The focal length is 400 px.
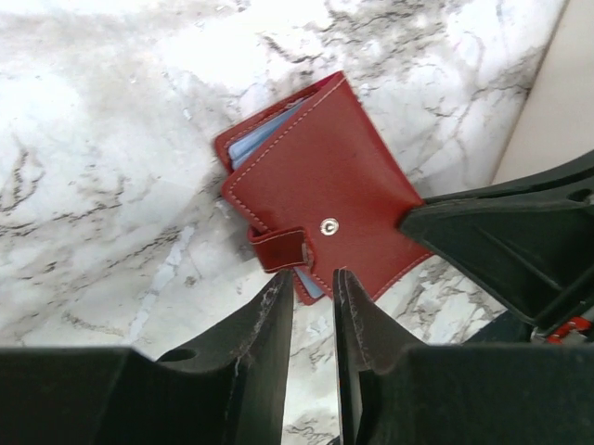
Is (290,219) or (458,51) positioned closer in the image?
(290,219)

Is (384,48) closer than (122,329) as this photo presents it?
No

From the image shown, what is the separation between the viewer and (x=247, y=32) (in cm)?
18.1

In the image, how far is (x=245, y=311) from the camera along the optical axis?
10.1 centimetres

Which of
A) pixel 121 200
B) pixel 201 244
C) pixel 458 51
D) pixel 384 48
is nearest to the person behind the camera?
pixel 121 200

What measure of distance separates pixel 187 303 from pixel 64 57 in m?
0.110

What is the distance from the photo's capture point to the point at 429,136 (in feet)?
0.832

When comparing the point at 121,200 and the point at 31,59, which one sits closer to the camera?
the point at 31,59

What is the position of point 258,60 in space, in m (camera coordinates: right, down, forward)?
(-0.017, -0.074, 0.186)

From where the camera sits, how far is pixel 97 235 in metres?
0.167

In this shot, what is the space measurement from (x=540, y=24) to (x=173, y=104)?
0.943 ft

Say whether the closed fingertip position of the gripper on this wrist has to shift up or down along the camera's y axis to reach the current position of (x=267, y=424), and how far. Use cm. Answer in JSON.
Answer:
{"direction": "down", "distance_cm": 2.9}

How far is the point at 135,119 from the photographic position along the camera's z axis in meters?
0.166

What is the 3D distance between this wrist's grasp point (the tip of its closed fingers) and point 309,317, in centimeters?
9.0

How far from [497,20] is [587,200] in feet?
0.580

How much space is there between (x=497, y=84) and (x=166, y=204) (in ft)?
0.801

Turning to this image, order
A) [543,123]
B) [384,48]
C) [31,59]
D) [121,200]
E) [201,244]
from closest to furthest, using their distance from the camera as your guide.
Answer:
1. [31,59]
2. [121,200]
3. [201,244]
4. [384,48]
5. [543,123]

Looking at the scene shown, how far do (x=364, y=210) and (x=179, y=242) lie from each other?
0.089 metres

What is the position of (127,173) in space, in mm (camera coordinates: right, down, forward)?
(-68, -20, 168)

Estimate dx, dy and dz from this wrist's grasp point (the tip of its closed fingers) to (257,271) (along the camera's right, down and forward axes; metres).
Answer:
(-0.027, 0.004, 0.059)

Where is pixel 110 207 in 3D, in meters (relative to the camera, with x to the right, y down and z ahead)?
(-0.074, -0.006, 0.168)

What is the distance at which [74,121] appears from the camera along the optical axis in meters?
0.156

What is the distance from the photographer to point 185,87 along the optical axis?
6.79 inches

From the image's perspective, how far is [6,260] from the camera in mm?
154

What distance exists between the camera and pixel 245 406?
2.90 inches

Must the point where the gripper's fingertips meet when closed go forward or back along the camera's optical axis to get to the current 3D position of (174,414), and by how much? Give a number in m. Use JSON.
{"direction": "back", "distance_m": 0.099}

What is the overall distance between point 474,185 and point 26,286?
10.73 inches
